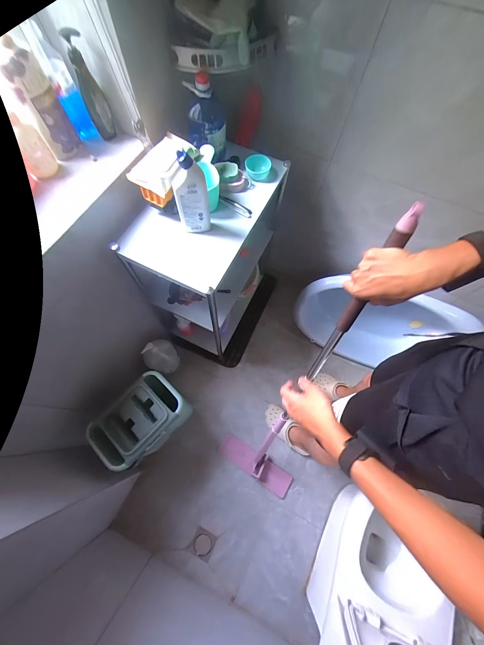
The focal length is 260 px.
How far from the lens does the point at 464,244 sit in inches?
14.06

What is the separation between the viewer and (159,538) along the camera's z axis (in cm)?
114.6

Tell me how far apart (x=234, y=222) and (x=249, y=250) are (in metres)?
0.423

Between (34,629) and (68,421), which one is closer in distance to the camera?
(34,629)

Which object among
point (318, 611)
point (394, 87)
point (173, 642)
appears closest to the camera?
point (394, 87)

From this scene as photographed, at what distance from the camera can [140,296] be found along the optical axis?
0.990 metres

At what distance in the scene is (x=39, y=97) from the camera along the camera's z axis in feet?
2.014

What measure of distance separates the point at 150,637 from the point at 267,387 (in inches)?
38.10

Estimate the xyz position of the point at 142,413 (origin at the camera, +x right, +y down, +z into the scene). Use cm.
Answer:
(-36.7, 33.2, 94.4)

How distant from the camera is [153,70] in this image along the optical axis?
732mm

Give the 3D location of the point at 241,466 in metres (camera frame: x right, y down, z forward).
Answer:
(-0.001, 0.702, 1.255)

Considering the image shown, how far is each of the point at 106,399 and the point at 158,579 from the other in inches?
27.72

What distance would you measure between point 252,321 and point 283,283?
29.3 cm

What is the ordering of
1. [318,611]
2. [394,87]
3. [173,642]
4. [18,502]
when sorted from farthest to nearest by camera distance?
[318,611] > [173,642] > [394,87] > [18,502]

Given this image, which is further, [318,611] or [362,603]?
[318,611]

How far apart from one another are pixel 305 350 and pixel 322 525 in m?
0.818

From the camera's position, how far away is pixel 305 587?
108.9cm

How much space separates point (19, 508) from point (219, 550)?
88.6 cm

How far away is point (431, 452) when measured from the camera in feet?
1.254

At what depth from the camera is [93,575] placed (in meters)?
0.856

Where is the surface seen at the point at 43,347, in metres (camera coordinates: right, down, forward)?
(-0.654, 0.082, 0.847)

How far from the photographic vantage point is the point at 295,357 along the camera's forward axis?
4.807ft

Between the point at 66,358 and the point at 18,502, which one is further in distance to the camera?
the point at 66,358
